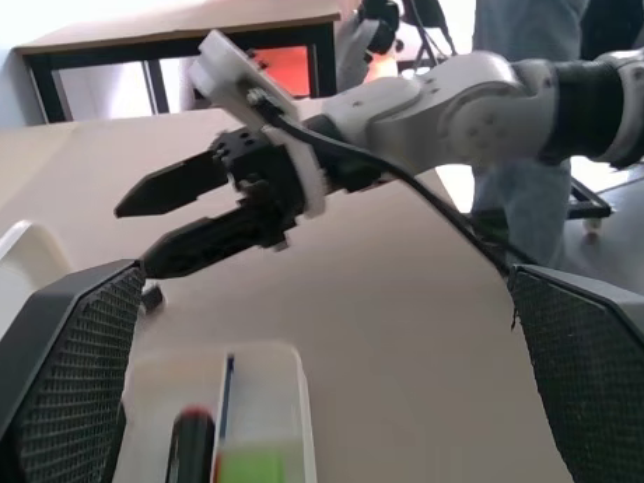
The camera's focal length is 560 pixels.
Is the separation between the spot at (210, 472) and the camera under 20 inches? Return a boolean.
True

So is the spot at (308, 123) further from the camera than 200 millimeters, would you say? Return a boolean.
True

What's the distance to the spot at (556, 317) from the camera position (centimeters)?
8.9 centimeters

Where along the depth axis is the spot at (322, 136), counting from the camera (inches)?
11.3 inches

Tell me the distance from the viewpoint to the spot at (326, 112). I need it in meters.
0.325 meters

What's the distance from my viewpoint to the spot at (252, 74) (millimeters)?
264 millimeters

